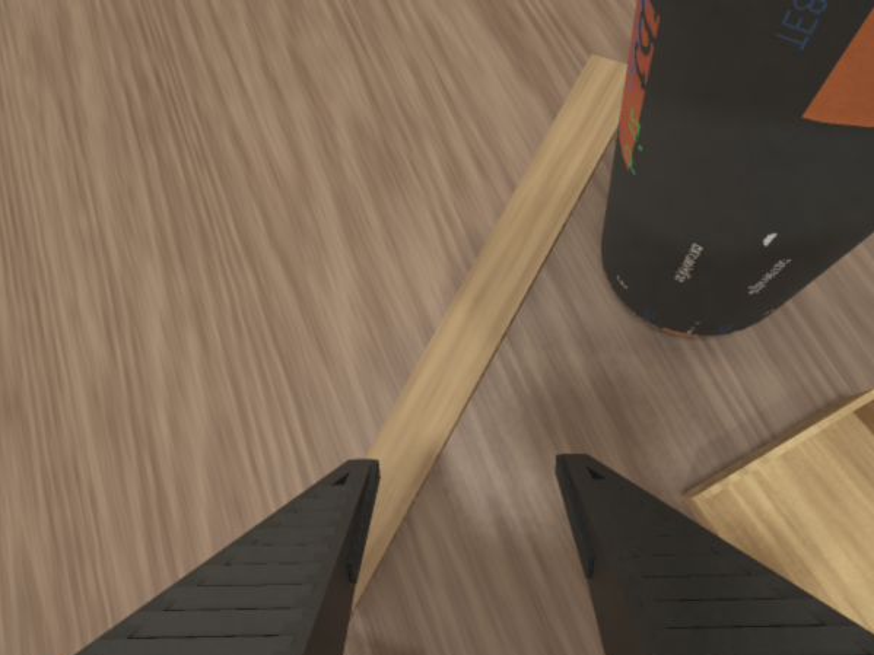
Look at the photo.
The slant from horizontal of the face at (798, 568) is 0 degrees.
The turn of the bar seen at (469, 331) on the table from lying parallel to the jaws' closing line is 59 degrees.
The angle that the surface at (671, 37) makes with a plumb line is 0 degrees.
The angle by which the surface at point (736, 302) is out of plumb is 0 degrees.
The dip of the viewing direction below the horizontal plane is 69 degrees.
